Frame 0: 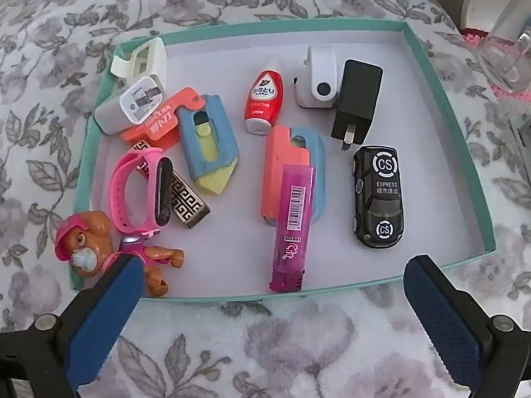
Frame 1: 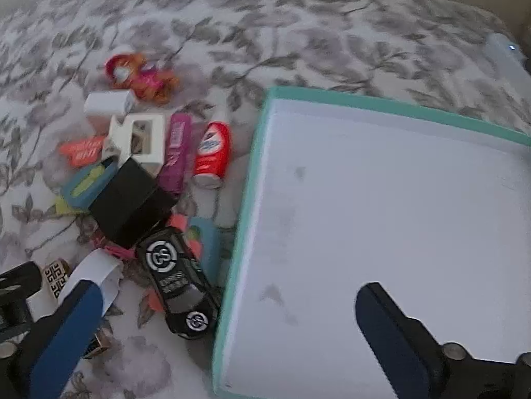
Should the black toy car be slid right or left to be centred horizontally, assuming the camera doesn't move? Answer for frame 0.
Left
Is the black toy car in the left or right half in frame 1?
Left
